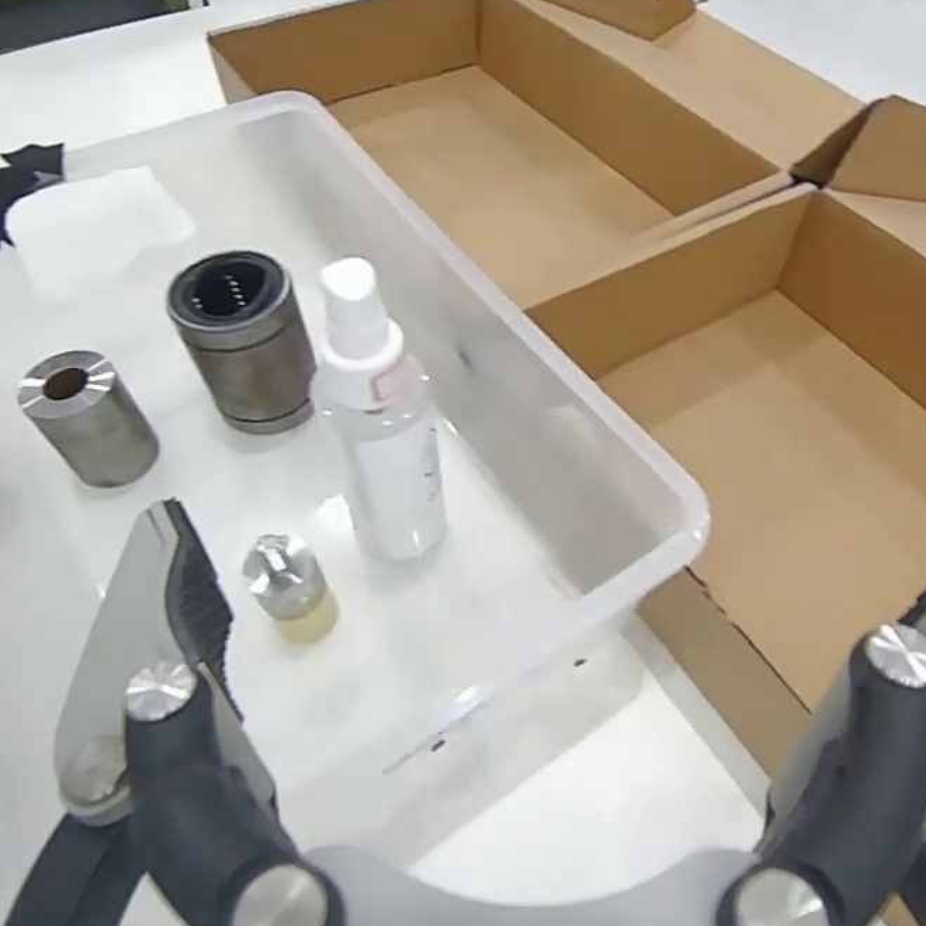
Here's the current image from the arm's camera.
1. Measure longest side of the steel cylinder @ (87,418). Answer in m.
0.062 meters.
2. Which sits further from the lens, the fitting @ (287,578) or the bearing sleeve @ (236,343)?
The farther one is the bearing sleeve.
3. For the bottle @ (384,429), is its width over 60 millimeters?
no
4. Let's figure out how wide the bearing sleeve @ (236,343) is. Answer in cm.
Somewhere near 4.7 centimeters.
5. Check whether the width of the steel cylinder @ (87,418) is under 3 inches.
yes
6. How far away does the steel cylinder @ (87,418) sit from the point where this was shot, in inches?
10.8 inches from the camera.
